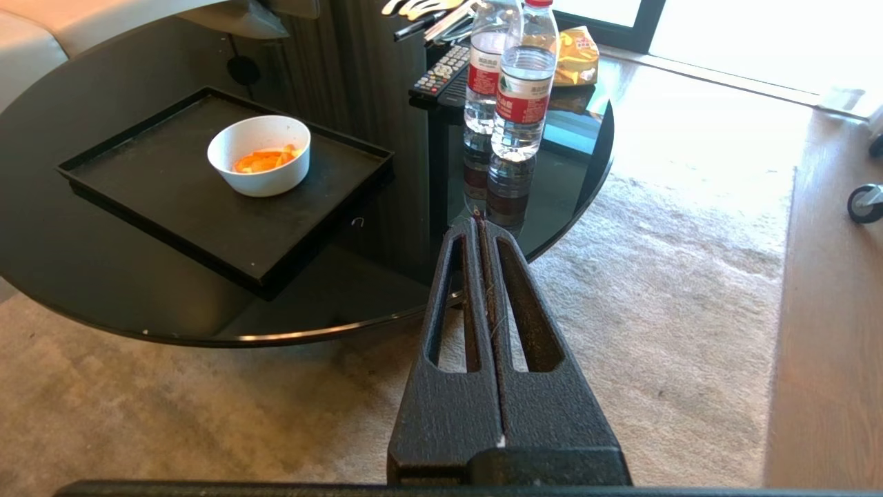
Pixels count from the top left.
1. I'm about to grab the bowl. How wide is it in inches? Round it. Tell me briefly.
About 5 in.
2. Give me the direct distance from the snack bag @ [577, 56] to the tray @ [145, 174]. (Unit: inches) Round it. Tell me briefly.
It comes to 26 in.
3. How far off is the bowl from whoever took this picture in inches? Round it. Tell me briefly.
About 23 in from the camera.
